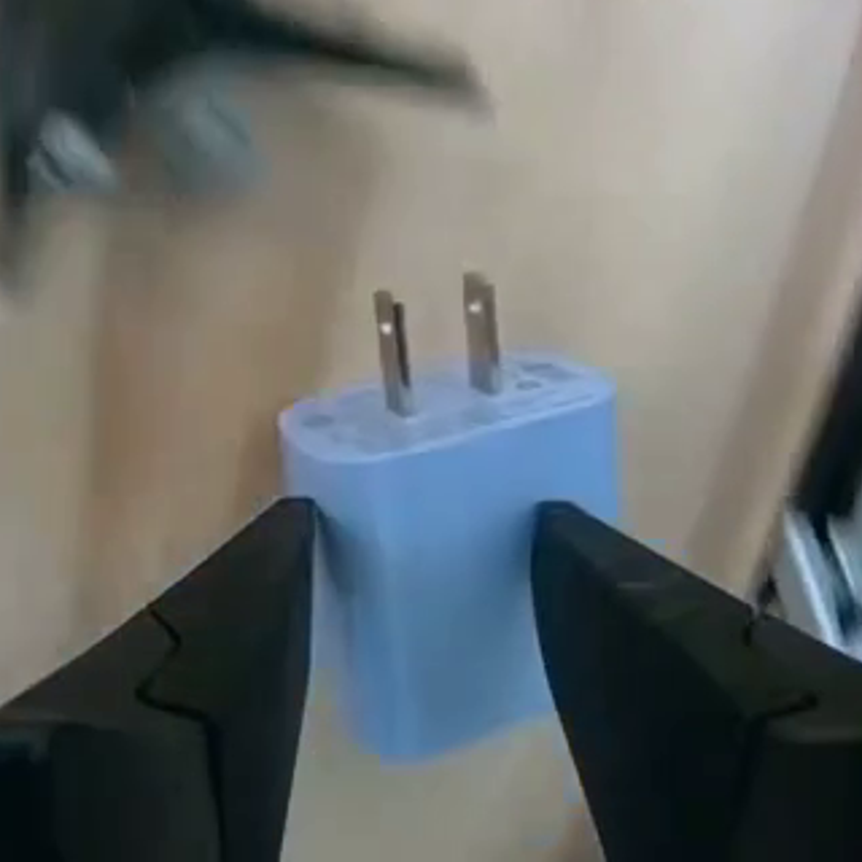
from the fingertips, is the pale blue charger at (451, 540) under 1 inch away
Yes.
